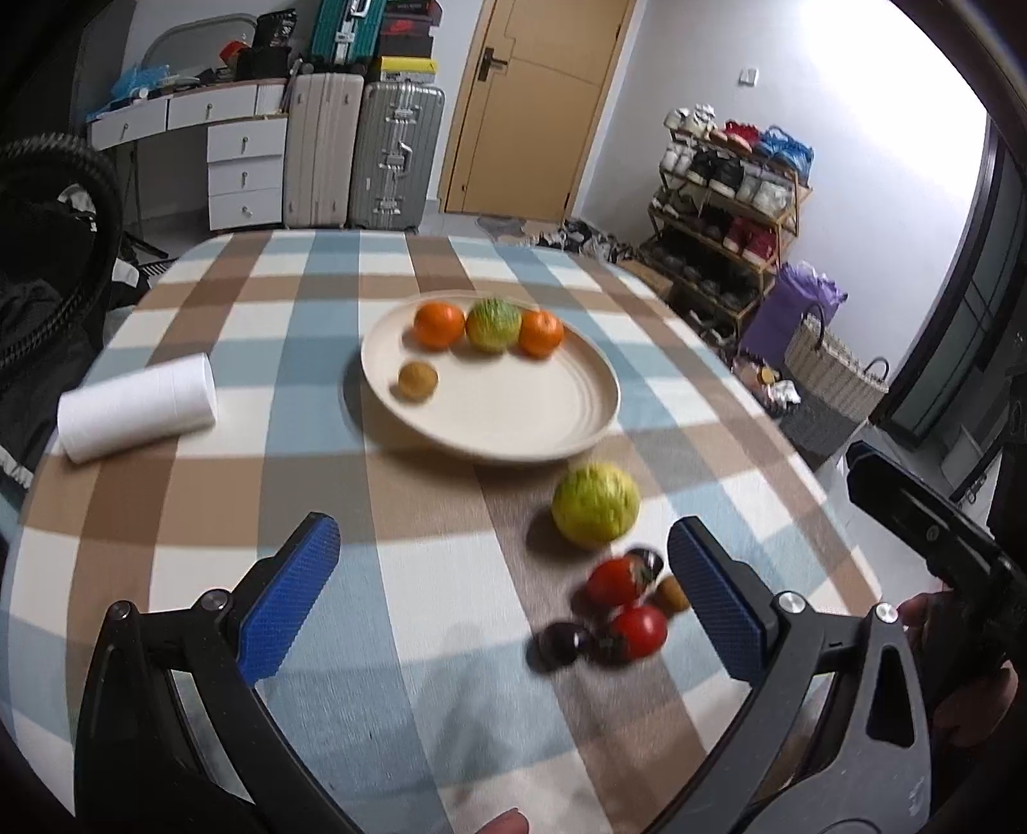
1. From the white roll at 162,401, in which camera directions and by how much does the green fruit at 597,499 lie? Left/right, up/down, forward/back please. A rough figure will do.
Right by 283 mm / down by 56 mm / forward by 21 mm
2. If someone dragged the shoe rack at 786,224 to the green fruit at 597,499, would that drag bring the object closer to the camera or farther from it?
Closer
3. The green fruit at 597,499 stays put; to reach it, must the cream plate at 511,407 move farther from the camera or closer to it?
Closer
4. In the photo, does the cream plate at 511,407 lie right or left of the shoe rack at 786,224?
Left
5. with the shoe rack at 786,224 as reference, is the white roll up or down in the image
Down
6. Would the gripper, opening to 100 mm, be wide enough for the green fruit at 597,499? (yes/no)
Yes
